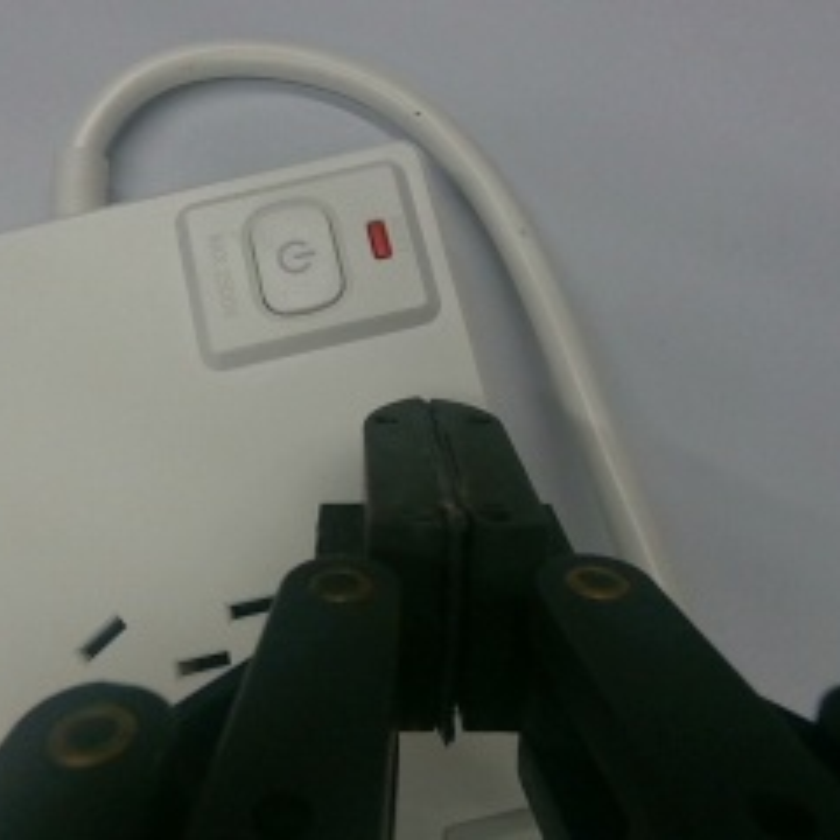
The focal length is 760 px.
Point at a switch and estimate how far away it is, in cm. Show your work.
Position in the image: (295, 253)
Opposite edges: (258, 266), (334, 250)
Apparent size = √((334 - 258)² + (266 - 250)²) = 78 px
Physical size ≈ 1.2 cm
Distance = focal length · physical size / apparent size = 760 · 1.2 / 78 = 11.7 cm
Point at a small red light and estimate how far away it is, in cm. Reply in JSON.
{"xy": [379, 236], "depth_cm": 12.2}
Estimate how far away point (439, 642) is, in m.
0.08
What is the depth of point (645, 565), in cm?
11.7
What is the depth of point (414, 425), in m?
0.09
